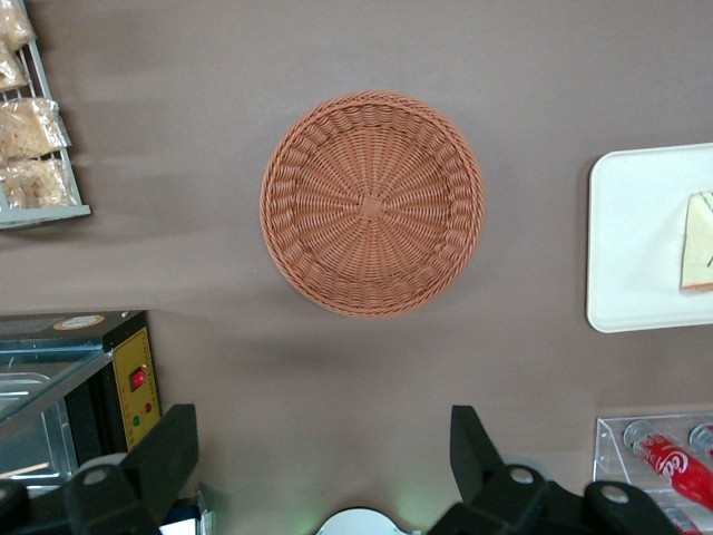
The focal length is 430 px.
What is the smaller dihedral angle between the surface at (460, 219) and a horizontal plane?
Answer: 59°
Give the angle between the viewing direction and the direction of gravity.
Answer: 11°
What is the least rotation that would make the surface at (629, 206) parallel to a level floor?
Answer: 0°
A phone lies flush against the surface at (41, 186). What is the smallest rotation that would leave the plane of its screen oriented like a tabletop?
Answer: 12°
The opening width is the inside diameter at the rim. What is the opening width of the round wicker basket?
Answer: 27.5cm
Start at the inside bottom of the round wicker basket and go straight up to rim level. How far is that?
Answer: 4.5cm
